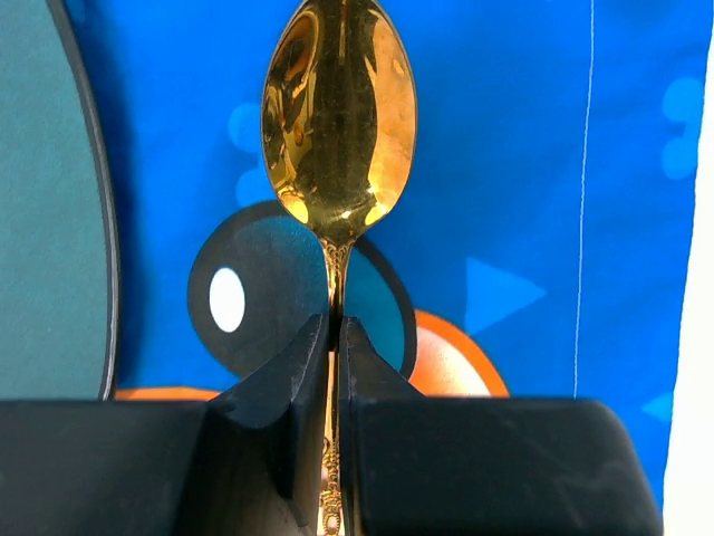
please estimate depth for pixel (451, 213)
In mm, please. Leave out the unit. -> 156
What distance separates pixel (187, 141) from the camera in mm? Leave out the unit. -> 142
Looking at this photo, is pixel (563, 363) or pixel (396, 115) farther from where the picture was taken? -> pixel (563, 363)
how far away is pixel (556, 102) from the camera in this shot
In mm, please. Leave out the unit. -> 152
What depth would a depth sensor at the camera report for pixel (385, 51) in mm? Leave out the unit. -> 95
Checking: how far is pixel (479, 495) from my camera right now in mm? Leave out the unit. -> 30
